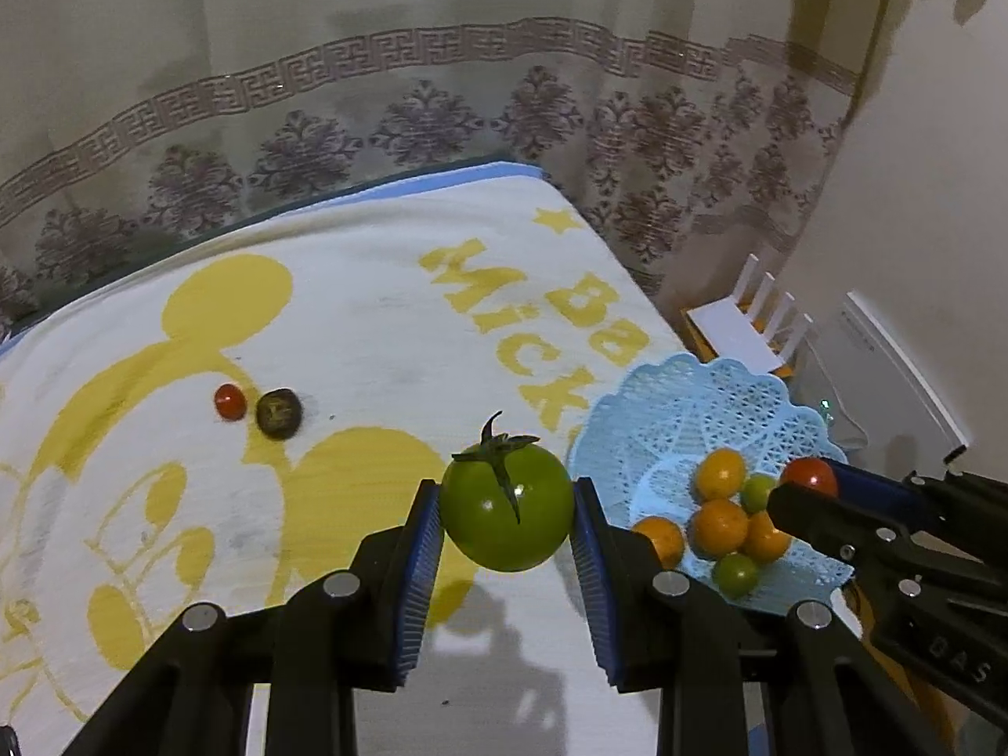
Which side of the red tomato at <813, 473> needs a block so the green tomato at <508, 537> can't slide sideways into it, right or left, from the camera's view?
left
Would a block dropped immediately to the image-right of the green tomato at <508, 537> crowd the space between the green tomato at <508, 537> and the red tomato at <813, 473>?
yes
